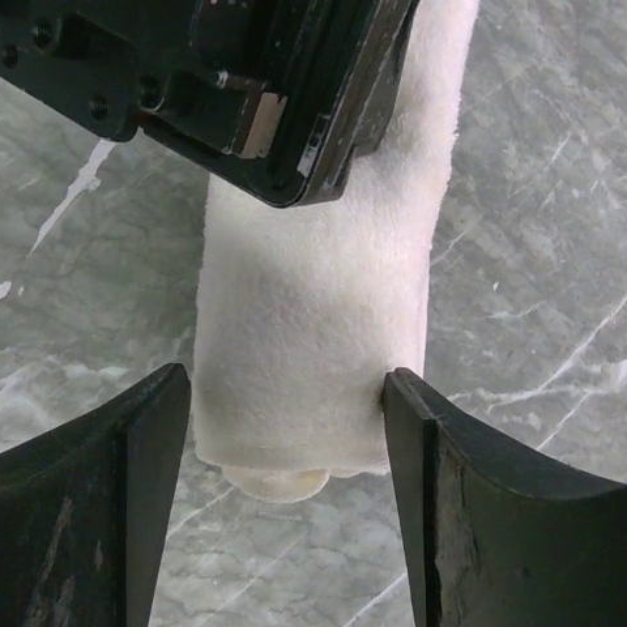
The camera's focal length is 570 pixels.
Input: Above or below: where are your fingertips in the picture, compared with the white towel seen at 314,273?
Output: In the picture, the fingertips are below the white towel seen at 314,273.
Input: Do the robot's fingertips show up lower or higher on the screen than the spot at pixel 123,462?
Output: In the photo, the robot's fingertips appear higher than the spot at pixel 123,462.
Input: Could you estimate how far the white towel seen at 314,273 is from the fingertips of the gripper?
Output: It's 30 millimeters.
